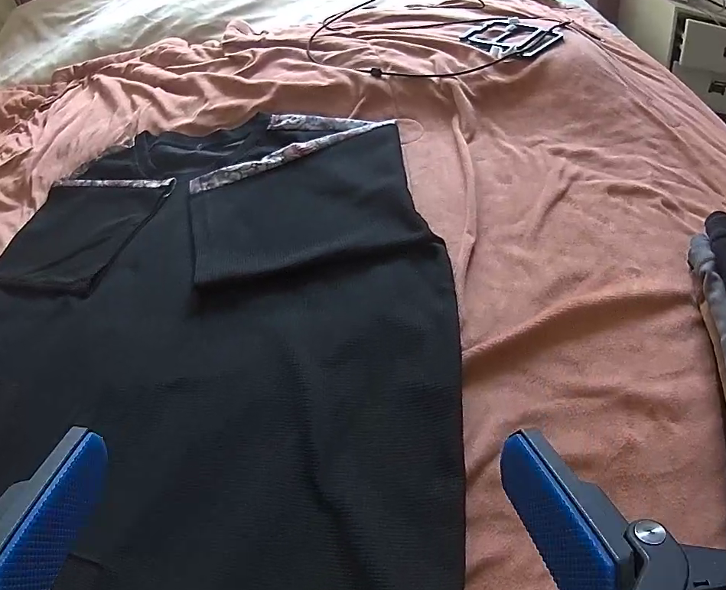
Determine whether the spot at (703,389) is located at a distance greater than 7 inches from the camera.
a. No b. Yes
b
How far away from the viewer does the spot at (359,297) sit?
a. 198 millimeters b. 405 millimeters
b
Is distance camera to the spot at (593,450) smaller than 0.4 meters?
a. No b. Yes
b
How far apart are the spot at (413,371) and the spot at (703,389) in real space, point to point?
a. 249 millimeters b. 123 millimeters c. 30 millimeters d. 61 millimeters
a
